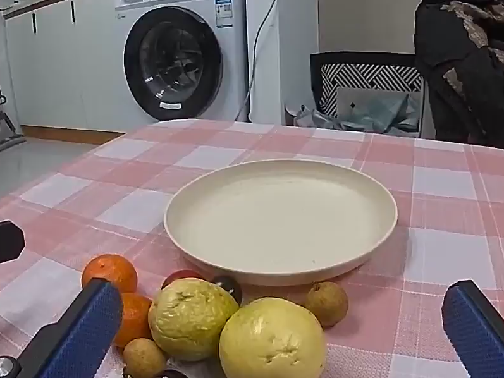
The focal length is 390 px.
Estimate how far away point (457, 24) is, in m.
0.920
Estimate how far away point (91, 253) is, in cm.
30.7
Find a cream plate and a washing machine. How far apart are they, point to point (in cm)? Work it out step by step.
Cream plate: at (262, 221), depth: about 34.7 cm
Washing machine: at (178, 4), depth: about 136.4 cm
Gap across the image: about 81.6 cm
Depth gap = 136.4 - 34.7 = 101.7 cm
Total distance = sqrt(gap across the image^2 + depth gap^2) = sqrt(81.6^2 + 101.7^2) = 130.4 cm
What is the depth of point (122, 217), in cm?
36.4
